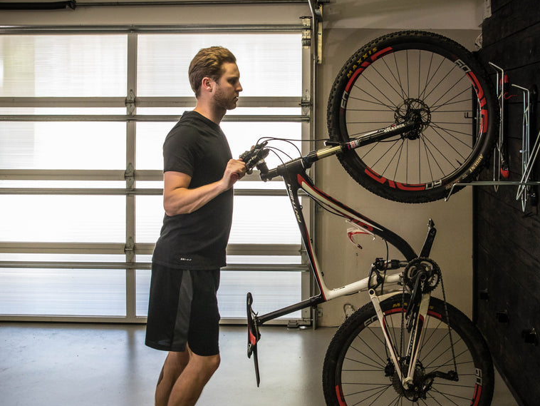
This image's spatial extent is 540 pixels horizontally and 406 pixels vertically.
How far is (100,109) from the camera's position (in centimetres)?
522

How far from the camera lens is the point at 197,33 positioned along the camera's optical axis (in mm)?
5143

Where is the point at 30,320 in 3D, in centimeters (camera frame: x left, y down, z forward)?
(182, 89, 523)

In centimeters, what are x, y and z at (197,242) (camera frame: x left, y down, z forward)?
(27, 15, 257)

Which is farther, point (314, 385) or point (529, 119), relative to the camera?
point (314, 385)

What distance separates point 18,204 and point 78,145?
2.10 ft

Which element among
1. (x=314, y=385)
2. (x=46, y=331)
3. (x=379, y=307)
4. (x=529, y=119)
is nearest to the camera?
(x=379, y=307)

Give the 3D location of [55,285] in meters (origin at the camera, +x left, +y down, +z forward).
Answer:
(1.63, 0.63, 5.26)

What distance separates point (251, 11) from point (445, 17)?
141cm

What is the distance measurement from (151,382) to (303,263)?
5.46 ft

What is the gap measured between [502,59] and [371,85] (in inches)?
46.9

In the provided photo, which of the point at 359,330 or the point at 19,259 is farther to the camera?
the point at 19,259

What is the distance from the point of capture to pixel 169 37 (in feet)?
16.9

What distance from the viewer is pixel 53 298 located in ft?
17.3

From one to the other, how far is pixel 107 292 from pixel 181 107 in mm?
1504

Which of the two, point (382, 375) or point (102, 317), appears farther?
point (102, 317)

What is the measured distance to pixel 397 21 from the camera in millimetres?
5088

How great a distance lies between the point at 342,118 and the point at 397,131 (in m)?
0.26

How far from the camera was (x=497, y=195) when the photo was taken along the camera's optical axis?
419 centimetres

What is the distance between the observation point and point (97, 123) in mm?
5228

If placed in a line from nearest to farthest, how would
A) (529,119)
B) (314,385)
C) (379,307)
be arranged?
(379,307), (529,119), (314,385)

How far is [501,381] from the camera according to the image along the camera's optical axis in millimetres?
3846

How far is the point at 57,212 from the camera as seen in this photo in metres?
5.25
